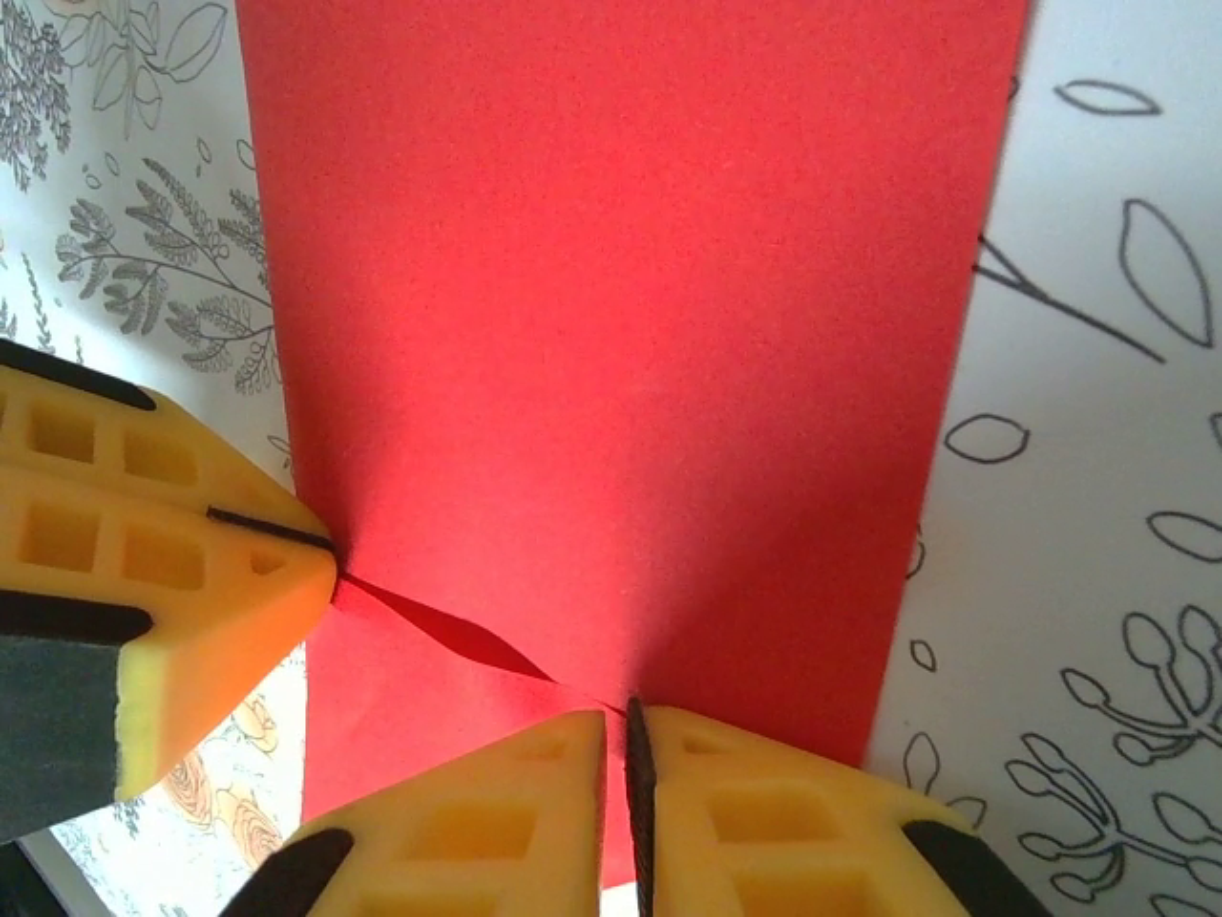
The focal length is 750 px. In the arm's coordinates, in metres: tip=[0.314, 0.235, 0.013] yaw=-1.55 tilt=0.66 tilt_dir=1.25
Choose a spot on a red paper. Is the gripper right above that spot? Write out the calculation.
Red paper: at (621, 262)
Where the gripper would land: (634, 735)
Gap right in the picture ~ 0.000 m
Gap up in the picture ~ 0.058 m
Picture right, in the arm's axes = (cos(yaw), sin(yaw)) = (cos(-1.55), sin(-1.55)) = (0.021, -1.000)
Picture up, in the arm's axes = (-sin(yaw), cos(yaw)) = (1.000, 0.021)
Move = gap right * picture right + gap up * picture up = 0.000 * (0.021, -1.000) + 0.058 * (1.000, 0.021) = (0.058, 0.001) m
Goal = tip + move = (0.314, 0.235) + (0.058, 0.001) = (0.372, 0.236) m
Distance to move = sqrt(0.058**2 + 0.001**2) = 0.058 m
Lined up (within 0.02 m)? 0.058 >= 0.02, so no
